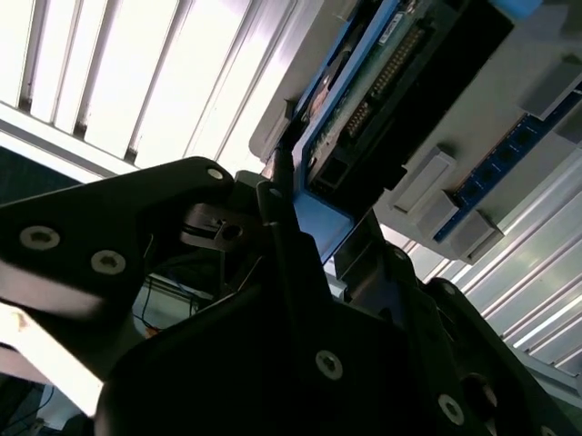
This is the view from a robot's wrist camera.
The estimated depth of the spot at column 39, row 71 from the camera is 247 mm.
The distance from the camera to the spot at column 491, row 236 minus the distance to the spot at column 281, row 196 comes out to 158 mm.
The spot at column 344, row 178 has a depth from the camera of 116 mm.
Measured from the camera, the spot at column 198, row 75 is 246 mm away.
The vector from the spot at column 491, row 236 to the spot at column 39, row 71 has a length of 348 mm.
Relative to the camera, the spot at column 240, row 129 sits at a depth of 265 mm.
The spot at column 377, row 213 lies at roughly 287 mm from the camera.
